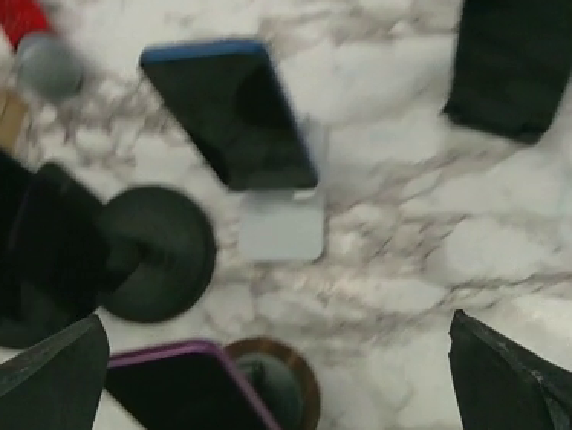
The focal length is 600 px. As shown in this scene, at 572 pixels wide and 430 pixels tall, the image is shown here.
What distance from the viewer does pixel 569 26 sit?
0.326m

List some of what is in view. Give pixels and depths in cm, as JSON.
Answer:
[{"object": "teal phone", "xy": [526, 26], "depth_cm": 33.9}, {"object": "white stand", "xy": [279, 228], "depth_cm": 45.3}, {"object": "purple phone", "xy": [198, 409], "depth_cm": 32.2}, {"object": "round brown stand", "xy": [283, 394], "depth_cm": 41.7}, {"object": "blue phone", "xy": [228, 112], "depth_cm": 34.5}]

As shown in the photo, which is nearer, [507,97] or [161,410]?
[161,410]

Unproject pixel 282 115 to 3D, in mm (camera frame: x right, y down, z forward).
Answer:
(-2, -56, 343)

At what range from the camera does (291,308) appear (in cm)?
44.4

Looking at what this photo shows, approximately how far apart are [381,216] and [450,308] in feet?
0.271

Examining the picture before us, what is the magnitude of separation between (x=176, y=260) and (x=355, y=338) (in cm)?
14.8

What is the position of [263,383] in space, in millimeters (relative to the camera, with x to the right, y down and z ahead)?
(-16, 119, 419)

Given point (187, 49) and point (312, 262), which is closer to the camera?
point (187, 49)

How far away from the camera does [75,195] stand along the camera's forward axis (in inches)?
13.10

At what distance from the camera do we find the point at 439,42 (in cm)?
45.9

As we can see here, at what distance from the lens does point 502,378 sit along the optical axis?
10.5cm

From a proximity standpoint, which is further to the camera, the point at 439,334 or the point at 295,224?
the point at 295,224

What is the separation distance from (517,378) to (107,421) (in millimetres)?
428

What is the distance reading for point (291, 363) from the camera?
42.7 cm

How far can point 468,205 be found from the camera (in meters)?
0.426

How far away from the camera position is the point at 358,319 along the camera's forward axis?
0.429 meters

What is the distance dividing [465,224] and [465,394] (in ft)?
1.014
